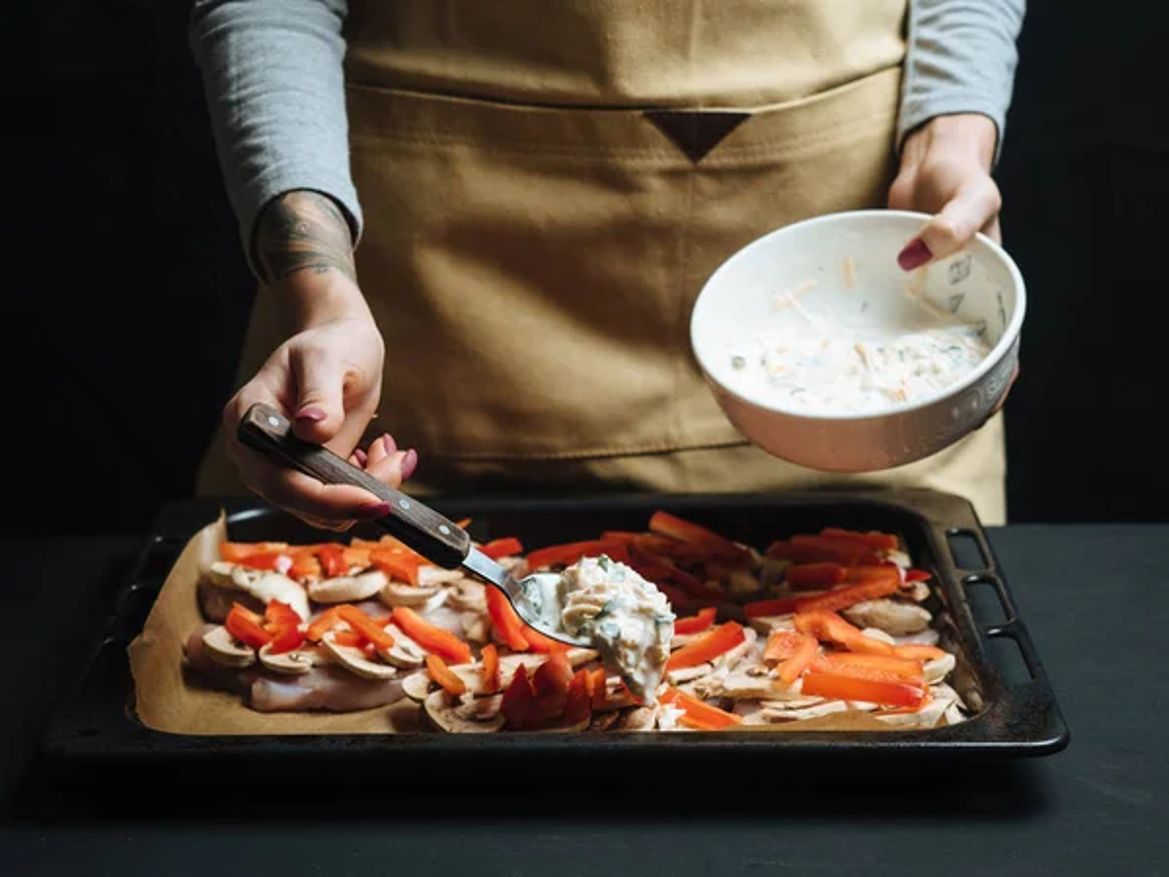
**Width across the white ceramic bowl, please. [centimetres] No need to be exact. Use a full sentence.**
The real-world width of the white ceramic bowl is close to 16 centimeters.

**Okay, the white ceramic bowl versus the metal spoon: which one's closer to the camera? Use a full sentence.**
Between the white ceramic bowl and the metal spoon, the one closer to the camera is the metal spoon.

